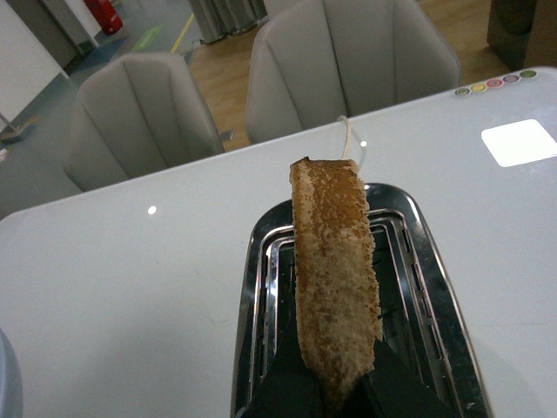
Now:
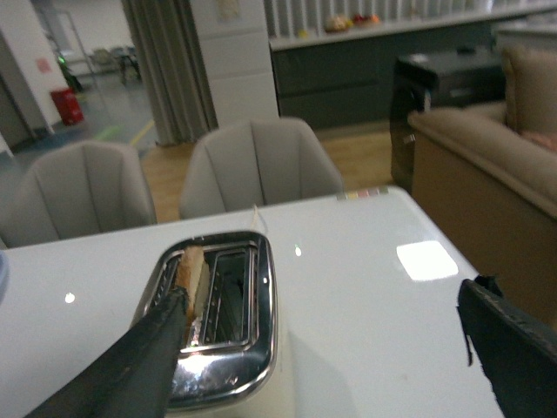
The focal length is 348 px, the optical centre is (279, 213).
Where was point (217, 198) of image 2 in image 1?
[289, 110]
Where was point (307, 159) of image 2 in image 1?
[405, 39]
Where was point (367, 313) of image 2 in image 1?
[538, 270]
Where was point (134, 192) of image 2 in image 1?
[192, 113]
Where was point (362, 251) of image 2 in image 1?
[511, 172]
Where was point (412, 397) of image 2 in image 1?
out of view
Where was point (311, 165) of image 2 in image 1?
[410, 47]
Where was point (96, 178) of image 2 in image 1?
[146, 101]
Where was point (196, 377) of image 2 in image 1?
out of view
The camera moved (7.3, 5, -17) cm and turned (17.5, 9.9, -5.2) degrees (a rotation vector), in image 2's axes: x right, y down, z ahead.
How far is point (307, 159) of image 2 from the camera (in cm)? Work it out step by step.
Match in image 1: (405, 39)
Lens distortion: small
Corrected for the turn = (405, 39) rotated by (-17.5, -9.9, 5.2) degrees = (341, 170)
Shift in x = 341 − 307 = 34 px
Pixels from centre = 341 − 279 = 62 px
Depth = (focal length × move right − pixels from centre × move ahead) / shift = (348 × 7.3 − 62 × (-17)) / 34 = (2540.4 − (-1054)) / 34 = 3594.4 / 34 = 105.7 cm
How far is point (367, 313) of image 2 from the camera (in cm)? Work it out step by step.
Match in image 1: (538, 270)
Lens distortion: small
Corrected for the turn = (538, 270) rotated by (-17.5, -9.9, 5.2) degrees = (465, 397)
Shift in x = 465 − 367 = 98 px
Pixels from centre = 465 − 279 = 186 px
Depth = (focal length × move right − pixels from centre × move ahead) / shift = (348 × 7.3 − 186 × (-17)) / 98 = (2540.4 − (-3162)) / 98 = 5702.4 / 98 = 58.2 cm
